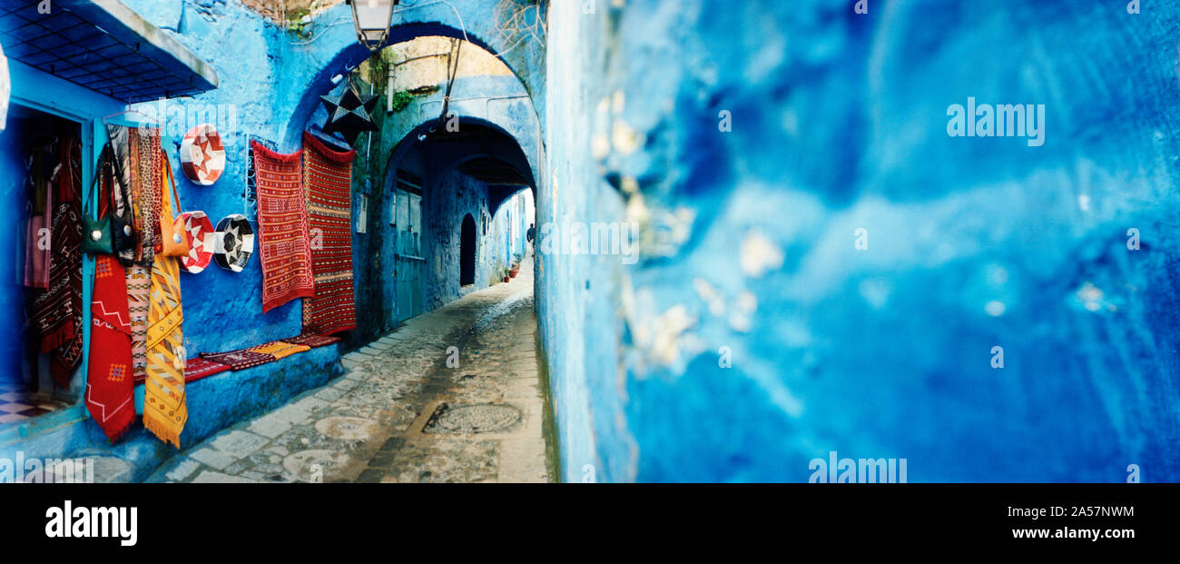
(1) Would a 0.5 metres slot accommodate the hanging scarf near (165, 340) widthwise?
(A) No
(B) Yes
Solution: B
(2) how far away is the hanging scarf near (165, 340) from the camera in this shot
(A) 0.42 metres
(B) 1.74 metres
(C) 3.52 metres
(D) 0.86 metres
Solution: C
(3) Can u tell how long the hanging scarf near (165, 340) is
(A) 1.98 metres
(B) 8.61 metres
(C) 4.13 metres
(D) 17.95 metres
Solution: A
